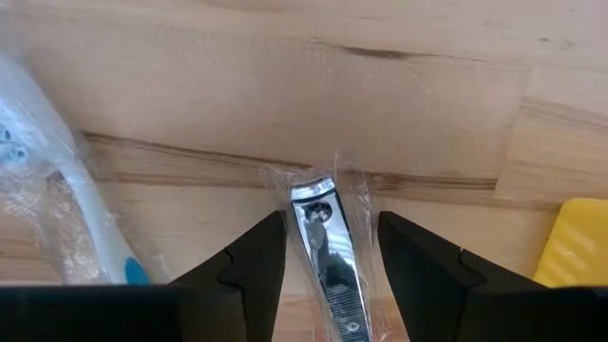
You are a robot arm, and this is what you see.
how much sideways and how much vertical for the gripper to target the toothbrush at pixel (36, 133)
Left 8.6 centimeters, up 3.7 centimeters.
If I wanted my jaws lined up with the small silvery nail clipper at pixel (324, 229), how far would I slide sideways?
Left 0.4 centimeters.
